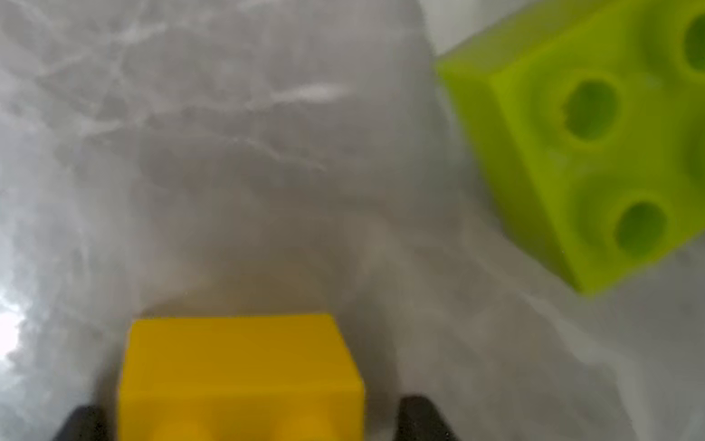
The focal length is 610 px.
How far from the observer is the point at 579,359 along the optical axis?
120mm

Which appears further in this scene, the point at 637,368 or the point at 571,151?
the point at 637,368

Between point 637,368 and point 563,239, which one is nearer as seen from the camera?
point 563,239

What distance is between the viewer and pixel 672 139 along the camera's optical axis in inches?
3.46

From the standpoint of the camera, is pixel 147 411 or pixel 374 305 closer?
pixel 147 411

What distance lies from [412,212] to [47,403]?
64 mm

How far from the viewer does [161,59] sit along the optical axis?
0.277 feet

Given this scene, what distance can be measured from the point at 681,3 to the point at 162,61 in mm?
68

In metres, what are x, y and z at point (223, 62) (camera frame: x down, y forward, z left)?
(-0.022, 0.087, 0.019)

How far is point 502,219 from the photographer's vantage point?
10.7cm

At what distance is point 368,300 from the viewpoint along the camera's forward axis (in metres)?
0.106

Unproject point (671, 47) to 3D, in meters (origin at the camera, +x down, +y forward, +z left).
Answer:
(-0.020, 0.081, -0.038)

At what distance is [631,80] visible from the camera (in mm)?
84

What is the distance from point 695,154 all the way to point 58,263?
0.294 ft

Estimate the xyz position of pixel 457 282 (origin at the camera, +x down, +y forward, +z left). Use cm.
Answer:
(0.8, 10.9, -1.6)

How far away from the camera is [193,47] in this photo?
3.35 inches

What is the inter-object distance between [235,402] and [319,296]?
2.5 centimetres

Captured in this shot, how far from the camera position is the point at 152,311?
0.315 feet

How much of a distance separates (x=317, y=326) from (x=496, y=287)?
0.031 meters

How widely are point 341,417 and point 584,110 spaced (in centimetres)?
4.8

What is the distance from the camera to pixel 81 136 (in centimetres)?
8.4
